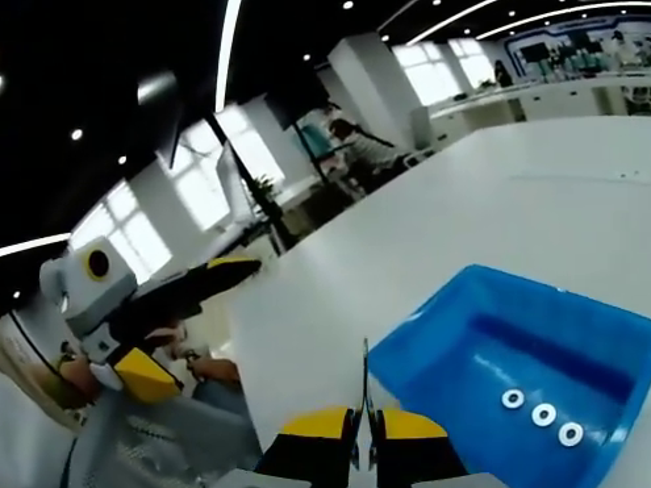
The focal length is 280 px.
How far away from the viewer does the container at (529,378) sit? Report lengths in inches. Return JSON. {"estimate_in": 5.3}
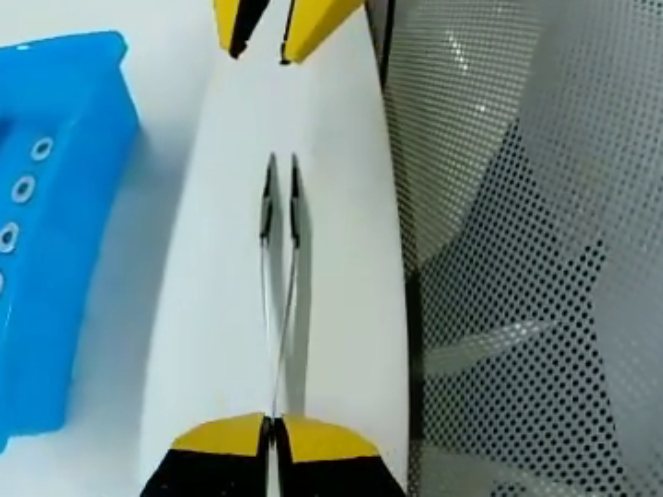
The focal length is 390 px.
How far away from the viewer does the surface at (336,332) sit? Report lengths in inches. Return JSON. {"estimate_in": 5.8}
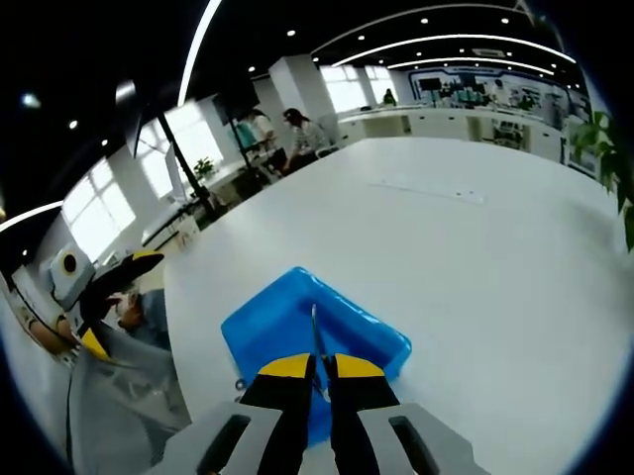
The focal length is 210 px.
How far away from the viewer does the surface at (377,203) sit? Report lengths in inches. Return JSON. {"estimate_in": 16.6}
